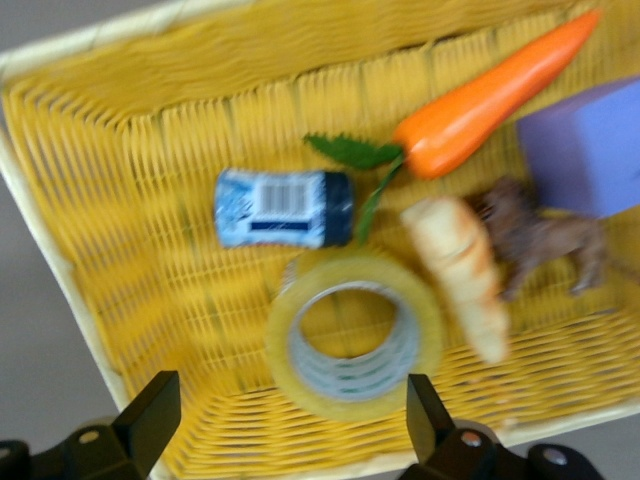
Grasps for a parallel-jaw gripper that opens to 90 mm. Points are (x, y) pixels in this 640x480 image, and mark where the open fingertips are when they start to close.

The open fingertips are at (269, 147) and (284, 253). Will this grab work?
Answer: Yes

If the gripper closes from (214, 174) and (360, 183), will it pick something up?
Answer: Yes

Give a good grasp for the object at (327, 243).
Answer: [[286, 152], [288, 251]]

